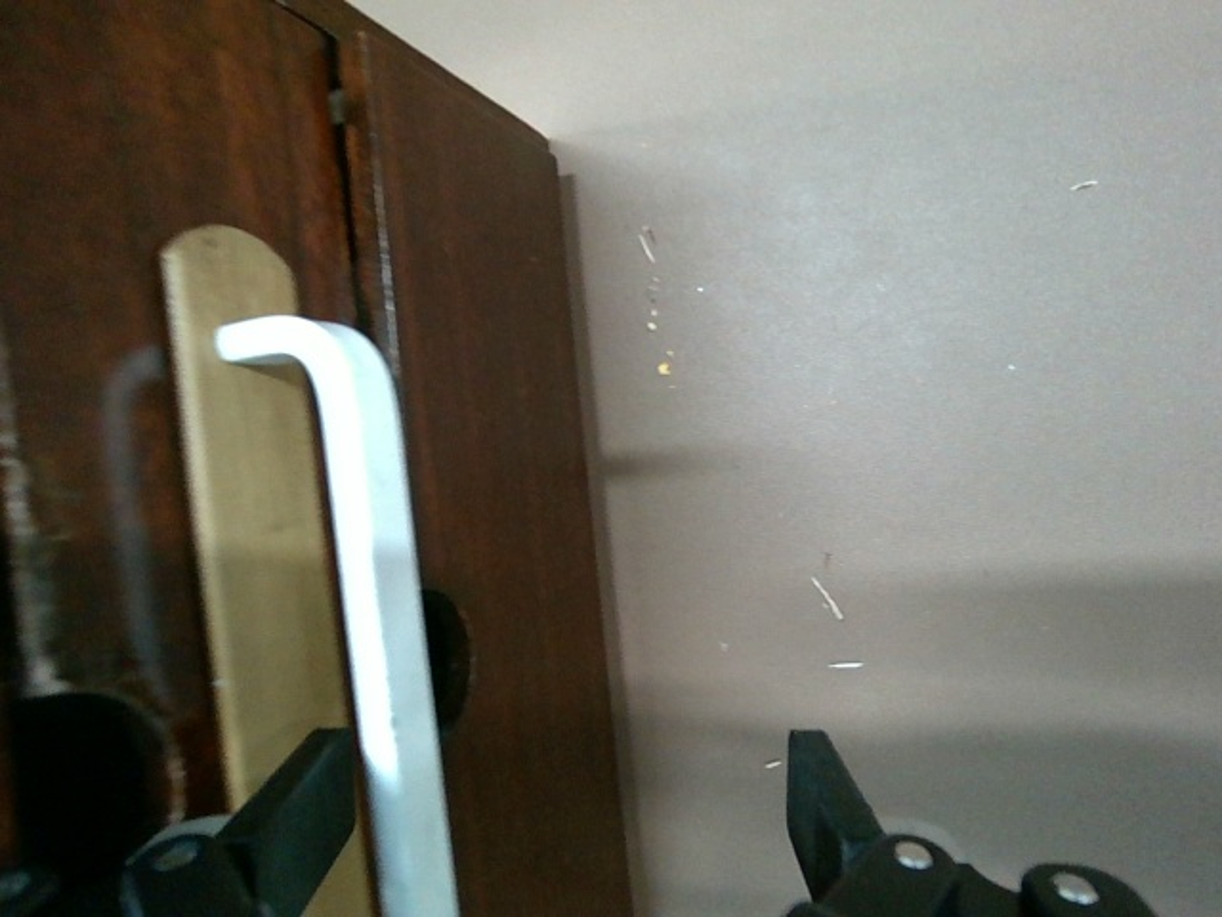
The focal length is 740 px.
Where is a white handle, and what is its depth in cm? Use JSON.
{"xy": [346, 367], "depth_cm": 13.2}
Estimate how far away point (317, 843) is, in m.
0.13
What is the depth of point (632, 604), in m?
0.28
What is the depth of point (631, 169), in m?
0.27
